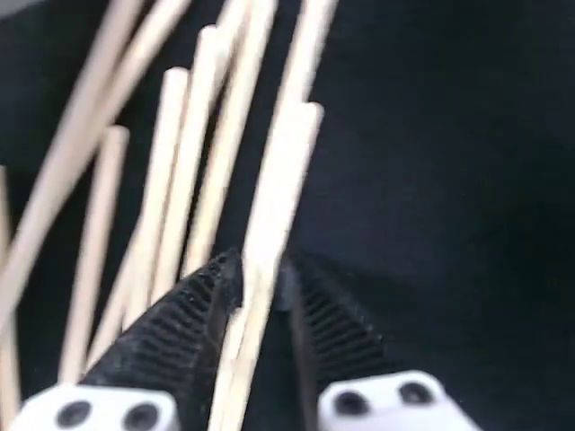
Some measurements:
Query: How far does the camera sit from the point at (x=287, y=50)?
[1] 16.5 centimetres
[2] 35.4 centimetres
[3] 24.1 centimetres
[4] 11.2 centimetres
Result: 4
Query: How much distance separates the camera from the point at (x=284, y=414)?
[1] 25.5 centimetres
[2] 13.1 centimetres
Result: 2
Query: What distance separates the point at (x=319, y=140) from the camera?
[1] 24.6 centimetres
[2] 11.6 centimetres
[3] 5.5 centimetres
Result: 2
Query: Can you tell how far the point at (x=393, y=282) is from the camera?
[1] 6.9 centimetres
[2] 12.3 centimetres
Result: 2
